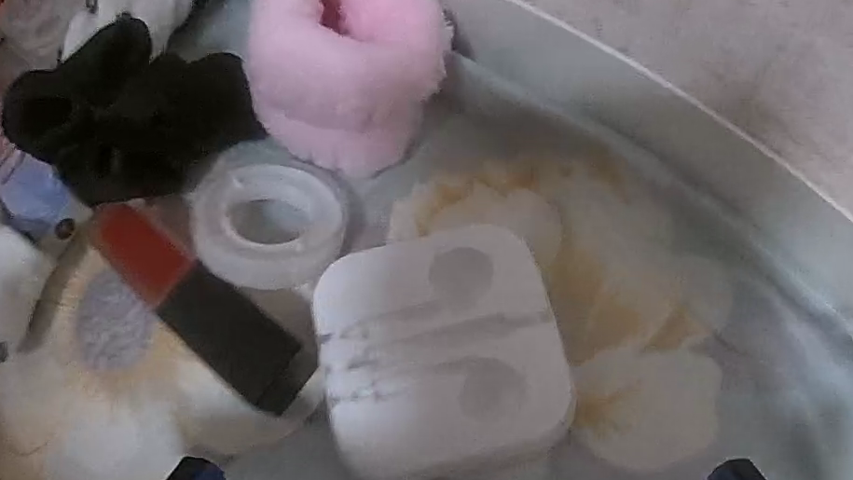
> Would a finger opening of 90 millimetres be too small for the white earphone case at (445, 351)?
no
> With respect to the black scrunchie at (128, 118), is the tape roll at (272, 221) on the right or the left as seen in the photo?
right
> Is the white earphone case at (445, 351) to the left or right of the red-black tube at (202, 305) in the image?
right
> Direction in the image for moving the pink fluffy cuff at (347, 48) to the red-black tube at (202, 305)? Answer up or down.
down
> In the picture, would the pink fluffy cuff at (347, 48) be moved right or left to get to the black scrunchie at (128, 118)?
left
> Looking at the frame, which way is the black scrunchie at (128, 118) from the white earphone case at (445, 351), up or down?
up
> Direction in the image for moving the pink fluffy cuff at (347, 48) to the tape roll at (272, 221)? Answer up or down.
down
